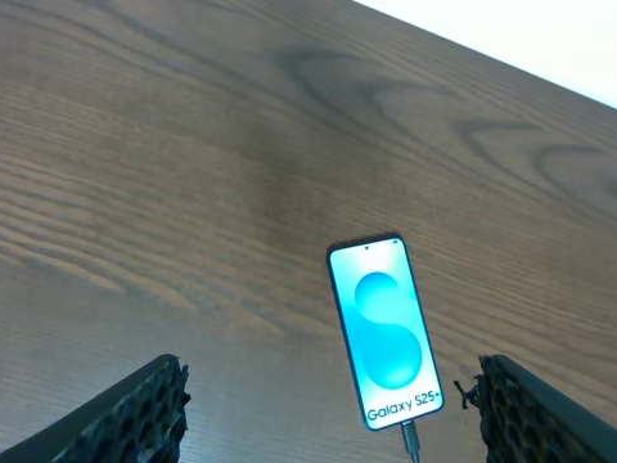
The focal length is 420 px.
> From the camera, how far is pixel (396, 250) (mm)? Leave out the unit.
380
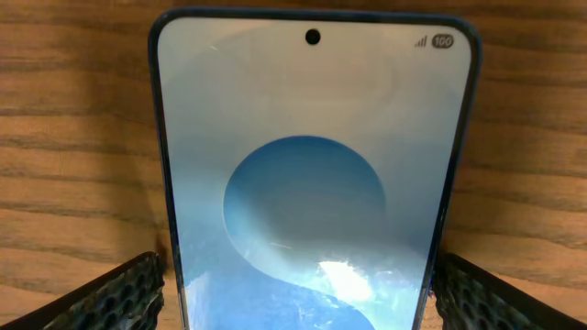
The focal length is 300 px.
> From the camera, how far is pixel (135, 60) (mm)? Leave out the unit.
76
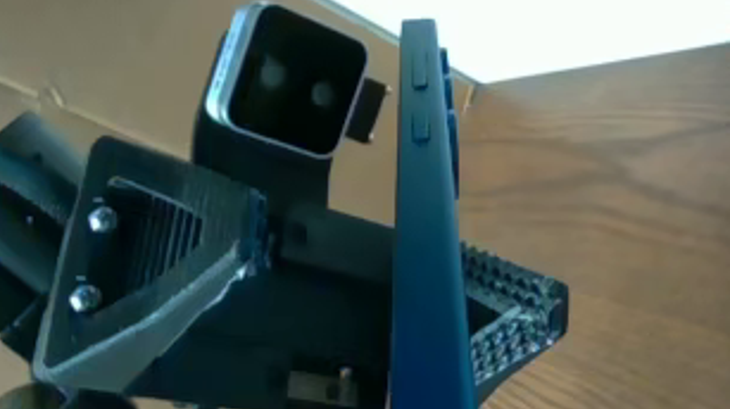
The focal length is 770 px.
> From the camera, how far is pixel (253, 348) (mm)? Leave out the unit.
235
